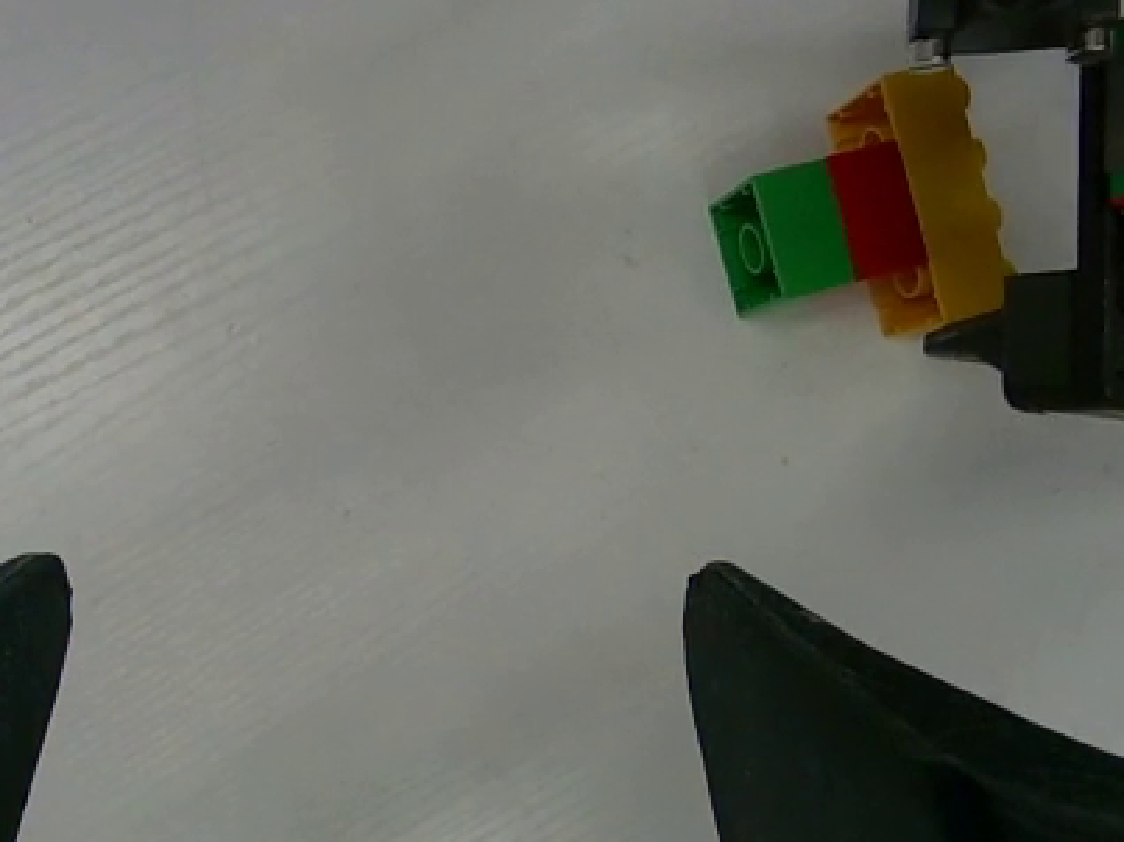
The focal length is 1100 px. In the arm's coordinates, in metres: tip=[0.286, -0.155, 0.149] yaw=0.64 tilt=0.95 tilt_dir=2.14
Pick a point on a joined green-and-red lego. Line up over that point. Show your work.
Joined green-and-red lego: pixel (829, 221)
Going straight down, the gripper lands at: (338, 558)
Error right in the image: about 0.115 m
Error up in the image: about 0.081 m
Image right, in the arm's axes = (cos(yaw), sin(yaw)) = (cos(0.64), sin(0.64)) = (0.802, 0.597)
Image up, in the arm's axes = (-sin(yaw), cos(yaw)) = (-0.597, 0.802)
Move = error right * image right + error up * image up = 0.115 * (0.802, 0.597) + 0.081 * (-0.597, 0.802) = (0.044, 0.134) m
Target = tip + move = (0.286, -0.155) + (0.044, 0.134) = (0.330, -0.021) m
Length of the move = sqrt(0.044^2 + 0.134^2) = 0.141 m
Lined up already (within 0.02 m)? 0.141 >= 0.02, so no
